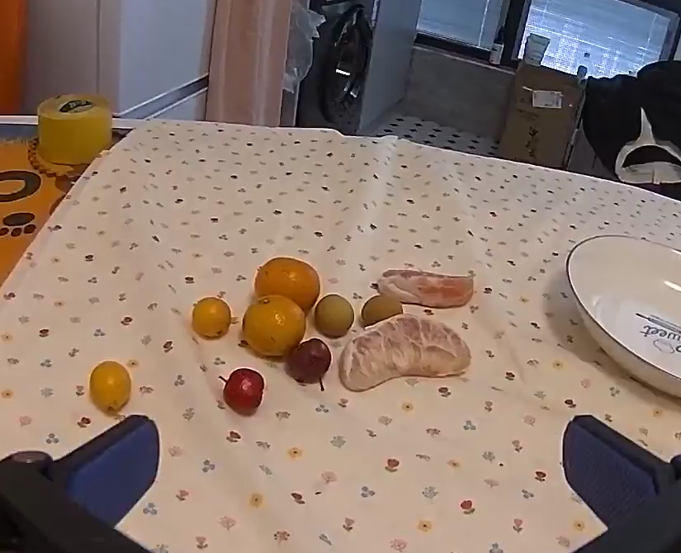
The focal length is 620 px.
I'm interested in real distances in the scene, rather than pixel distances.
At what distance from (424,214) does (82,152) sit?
0.347 meters

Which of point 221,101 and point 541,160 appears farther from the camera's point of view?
point 541,160

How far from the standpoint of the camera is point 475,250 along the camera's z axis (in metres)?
0.521

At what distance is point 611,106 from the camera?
4.289 feet

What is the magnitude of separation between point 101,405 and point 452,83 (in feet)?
9.377

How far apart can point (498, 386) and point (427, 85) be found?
2779mm

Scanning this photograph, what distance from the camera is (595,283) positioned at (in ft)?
1.582

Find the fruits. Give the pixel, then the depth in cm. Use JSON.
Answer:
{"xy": [288, 326], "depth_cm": 37.3}

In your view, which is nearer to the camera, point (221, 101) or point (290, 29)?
point (221, 101)

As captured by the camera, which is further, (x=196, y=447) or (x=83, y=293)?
(x=83, y=293)

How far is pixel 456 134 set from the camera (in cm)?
290.6

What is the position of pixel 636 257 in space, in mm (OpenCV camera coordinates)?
(267, -17, 510)

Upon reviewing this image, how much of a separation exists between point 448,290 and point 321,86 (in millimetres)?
1614

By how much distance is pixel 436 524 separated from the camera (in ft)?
0.970

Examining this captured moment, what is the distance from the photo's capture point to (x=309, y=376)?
368 millimetres

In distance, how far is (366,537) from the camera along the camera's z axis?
284mm

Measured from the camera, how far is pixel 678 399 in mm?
389

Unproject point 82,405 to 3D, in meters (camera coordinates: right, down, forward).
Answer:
(-0.149, 0.074, 0.326)
